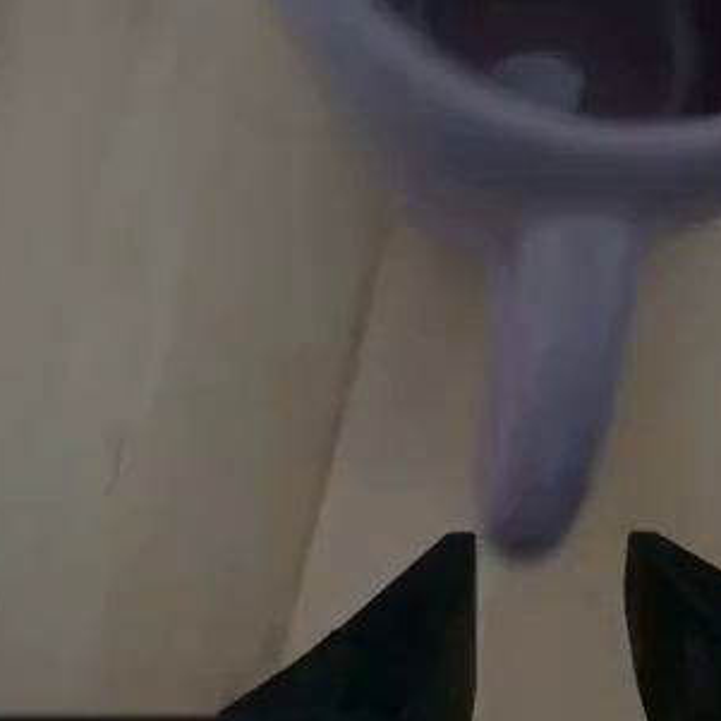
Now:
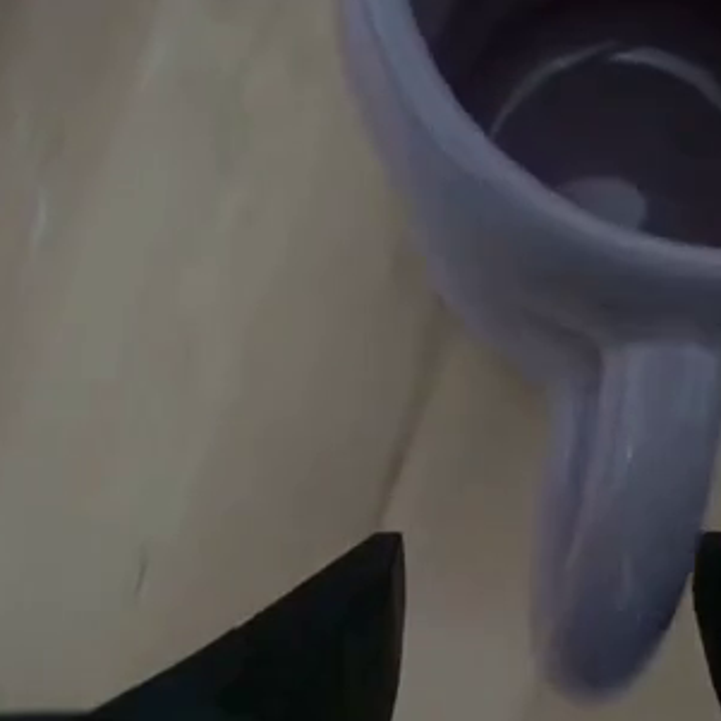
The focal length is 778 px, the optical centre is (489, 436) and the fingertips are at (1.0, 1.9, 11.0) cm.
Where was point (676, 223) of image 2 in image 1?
[609, 91]
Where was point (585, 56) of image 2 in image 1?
out of view
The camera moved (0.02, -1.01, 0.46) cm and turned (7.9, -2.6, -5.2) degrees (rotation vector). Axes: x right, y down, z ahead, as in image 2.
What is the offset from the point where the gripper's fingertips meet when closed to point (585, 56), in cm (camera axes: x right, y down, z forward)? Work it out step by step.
In image 1: out of view, so can't triangulate
Depth by eye ≈ 16.3 cm
Right of the camera = (x − centre x) × depth ÷ focal length = (585 − 489) × 16.3 ÷ 778 = 2.0 cm
Down from the camera = (y − centre y) × depth ÷ focal length = (56 − 436) × 16.3 ÷ 778 = -8.0 cm
From the fingertips = (right, down, depth) − fingertips = (2.0, -8.0, 16.3) − (1.0, 1.9, 11.0) = (1.0, -9.9, 5.3) cm
Between the fingers? no
